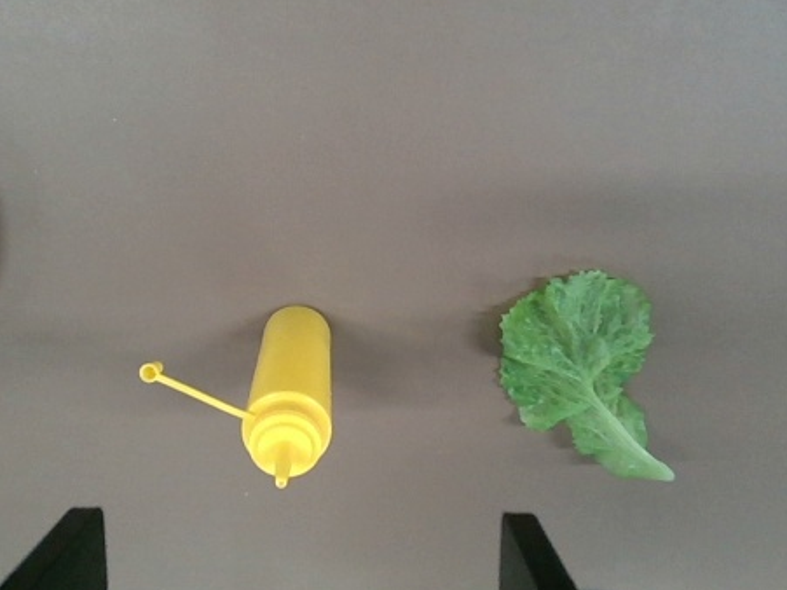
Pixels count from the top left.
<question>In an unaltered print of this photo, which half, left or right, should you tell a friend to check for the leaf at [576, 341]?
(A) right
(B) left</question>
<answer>(A)</answer>
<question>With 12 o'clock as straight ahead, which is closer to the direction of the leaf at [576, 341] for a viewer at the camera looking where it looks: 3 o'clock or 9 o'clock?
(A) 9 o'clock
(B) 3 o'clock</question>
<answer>(B)</answer>
